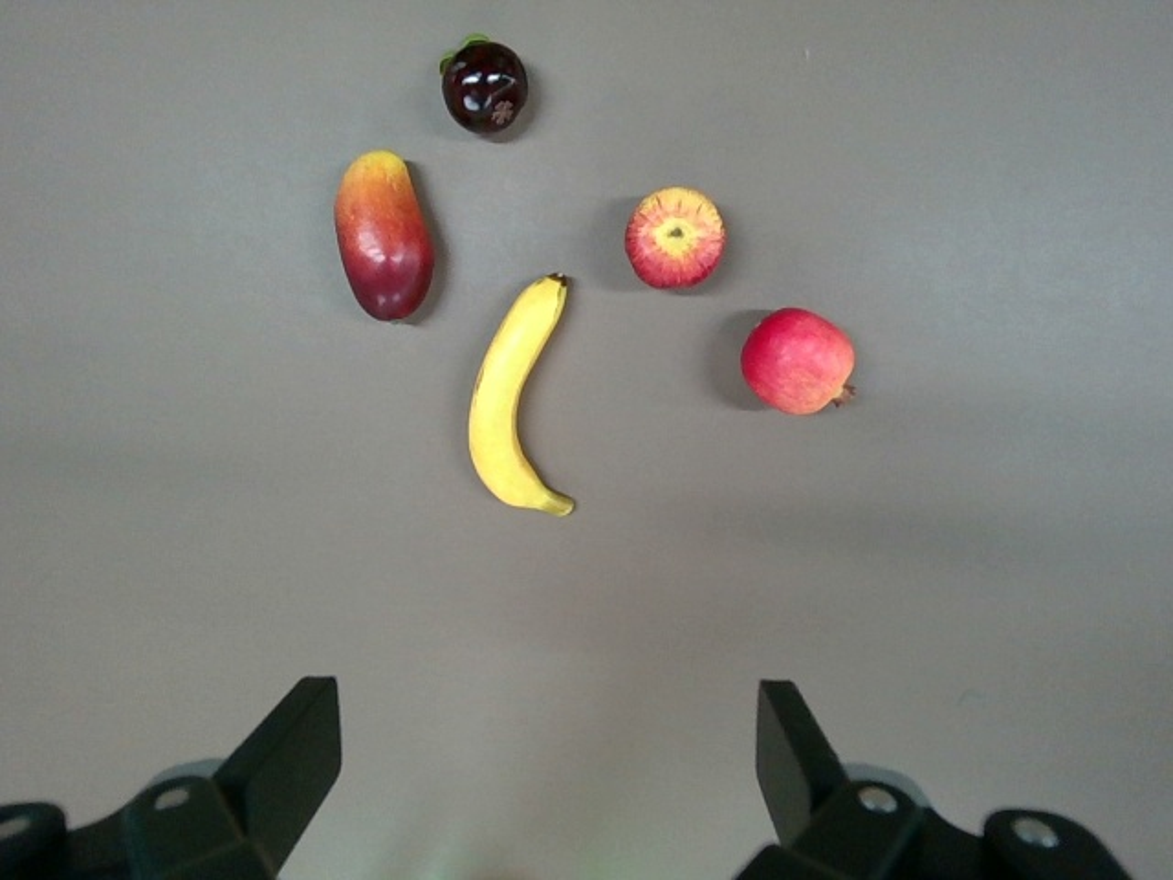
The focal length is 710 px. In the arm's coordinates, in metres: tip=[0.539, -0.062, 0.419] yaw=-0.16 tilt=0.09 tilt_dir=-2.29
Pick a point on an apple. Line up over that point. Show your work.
Apple: pixel (673, 242)
Going straight down, the gripper lands at: (604, 439)
Offset right in the picture ~ 0.053 m
Offset up in the picture ~ 0.146 m
Picture right, in the arm's axes = (cos(yaw), sin(yaw)) = (cos(-0.16), sin(-0.16)) = (0.987, -0.159)
Picture up, in the arm's axes = (-sin(yaw), cos(yaw)) = (0.159, 0.987)
Move = offset right * picture right + offset up * picture up = 0.053 * (0.987, -0.159) + 0.146 * (0.159, 0.987) = (0.076, 0.136) m
New position = tip + move = (0.539, -0.062) + (0.076, 0.136) = (0.615, 0.074) m
Length of the move = sqrt(0.076**2 + 0.136**2) = 0.156 m
Lined up before moving (within 0.02 m)? 0.156 >= 0.02, so no
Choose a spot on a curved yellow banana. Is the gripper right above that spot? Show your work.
Curved yellow banana: pixel (503, 466)
Going straight down, the gripper lands at: (604, 439)
Offset right in the picture ~ -0.078 m
Offset up in the picture ~ -0.015 m
Picture right, in the arm's axes = (cos(yaw), sin(yaw)) = (cos(-0.16), sin(-0.16)) = (0.987, -0.159)
Picture up, in the arm's axes = (-sin(yaw), cos(yaw)) = (0.159, 0.987)
Move = offset right * picture right + offset up * picture up = -0.078 * (0.987, -0.159) + (-0.015) * (0.159, 0.987) = (-0.079, -0.002) m
New position = tip + move = (0.539, -0.062) + (-0.079, -0.002) = (0.460, -0.064) m
Length of the move = sqrt((-0.079)**2 + (-0.002)**2) = 0.079 m
Lined up (within 0.02 m)? 0.079 >= 0.02, so no
